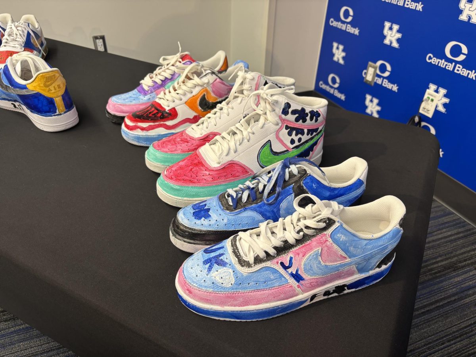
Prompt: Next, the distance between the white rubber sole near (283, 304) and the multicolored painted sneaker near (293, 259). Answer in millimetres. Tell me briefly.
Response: About 56 mm, straight-line.

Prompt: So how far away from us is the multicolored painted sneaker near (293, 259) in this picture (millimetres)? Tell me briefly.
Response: Depth: 576 mm.

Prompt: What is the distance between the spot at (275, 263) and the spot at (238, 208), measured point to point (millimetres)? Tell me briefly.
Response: roughly 104 mm

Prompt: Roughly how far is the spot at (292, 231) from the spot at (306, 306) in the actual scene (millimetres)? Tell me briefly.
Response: 99 mm or so.

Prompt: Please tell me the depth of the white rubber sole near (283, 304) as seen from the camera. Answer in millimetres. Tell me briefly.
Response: Roughly 578 mm from the viewpoint.

